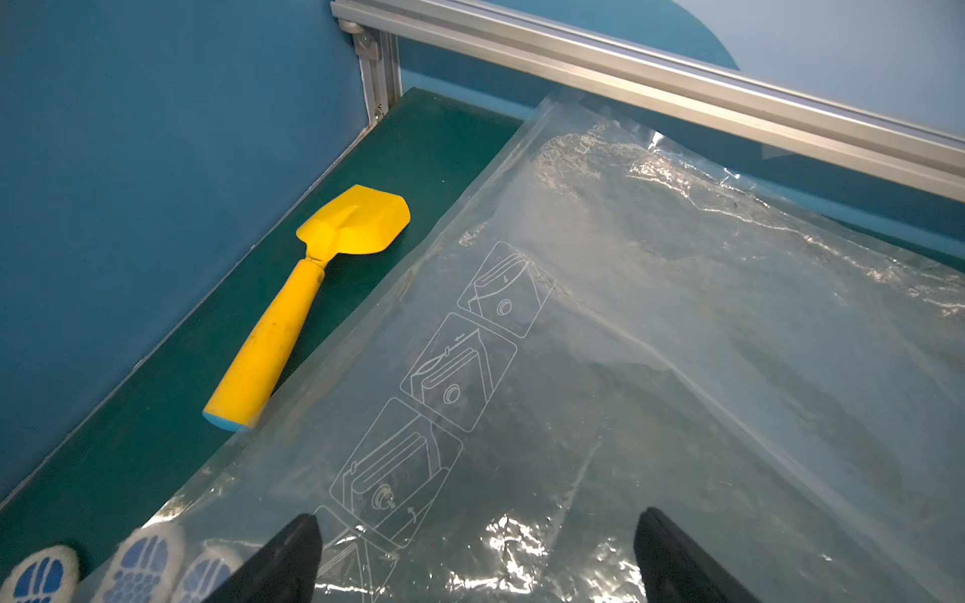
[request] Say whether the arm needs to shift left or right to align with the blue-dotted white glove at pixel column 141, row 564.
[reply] Left.
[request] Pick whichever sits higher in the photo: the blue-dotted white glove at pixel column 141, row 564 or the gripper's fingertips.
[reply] The gripper's fingertips.
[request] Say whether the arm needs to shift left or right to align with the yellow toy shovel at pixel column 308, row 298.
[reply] Left.
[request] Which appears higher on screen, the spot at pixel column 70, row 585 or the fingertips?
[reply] The fingertips.
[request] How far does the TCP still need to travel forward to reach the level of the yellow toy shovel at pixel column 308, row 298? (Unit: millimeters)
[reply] 128 mm.
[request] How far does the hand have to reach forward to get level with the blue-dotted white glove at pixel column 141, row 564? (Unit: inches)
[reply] 0.9 in.
